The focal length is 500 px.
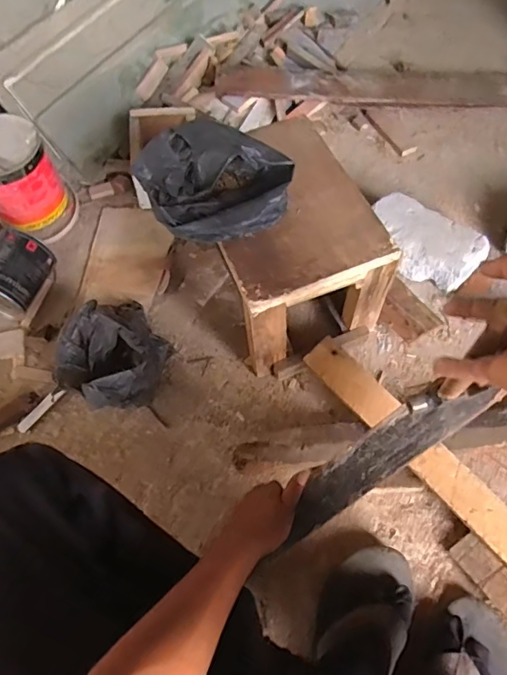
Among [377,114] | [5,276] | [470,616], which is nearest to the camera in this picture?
[470,616]

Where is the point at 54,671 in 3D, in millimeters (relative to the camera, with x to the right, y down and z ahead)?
(-176, 295, 441)

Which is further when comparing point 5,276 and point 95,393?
point 5,276

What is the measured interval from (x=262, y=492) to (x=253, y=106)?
897 mm

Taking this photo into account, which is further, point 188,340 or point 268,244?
point 188,340

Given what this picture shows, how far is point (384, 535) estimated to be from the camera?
709mm

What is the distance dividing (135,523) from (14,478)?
0.12 meters

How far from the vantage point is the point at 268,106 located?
114.8 cm

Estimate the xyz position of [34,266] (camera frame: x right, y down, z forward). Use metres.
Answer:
(-0.387, -0.125, 0.882)

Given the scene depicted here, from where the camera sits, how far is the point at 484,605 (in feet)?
2.12

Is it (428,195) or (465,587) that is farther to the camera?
(428,195)

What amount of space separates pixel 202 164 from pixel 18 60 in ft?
1.81

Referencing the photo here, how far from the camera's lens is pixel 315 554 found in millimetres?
705

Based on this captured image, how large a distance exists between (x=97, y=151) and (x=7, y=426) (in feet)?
2.02

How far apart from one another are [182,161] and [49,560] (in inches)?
20.73

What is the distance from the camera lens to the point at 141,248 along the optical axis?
962mm

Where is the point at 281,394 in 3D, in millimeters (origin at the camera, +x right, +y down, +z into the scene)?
(46, 94, 822)

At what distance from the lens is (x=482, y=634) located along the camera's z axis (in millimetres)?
625

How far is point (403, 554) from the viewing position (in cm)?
69.7

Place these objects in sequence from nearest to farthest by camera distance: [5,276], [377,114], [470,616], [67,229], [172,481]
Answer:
[470,616] → [172,481] → [5,276] → [67,229] → [377,114]

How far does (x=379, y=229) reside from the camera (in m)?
0.70

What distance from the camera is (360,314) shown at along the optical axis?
80.2cm

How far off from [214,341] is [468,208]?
0.58 metres
